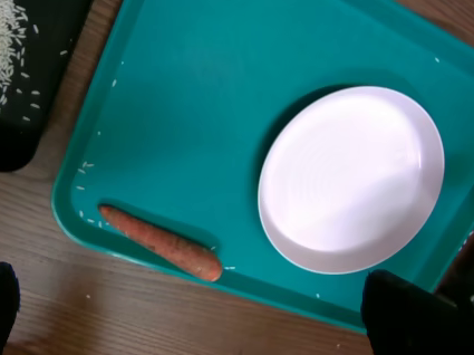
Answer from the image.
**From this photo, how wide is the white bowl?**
Around 19.5cm across.

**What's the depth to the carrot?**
The camera is 33.1cm from the carrot.

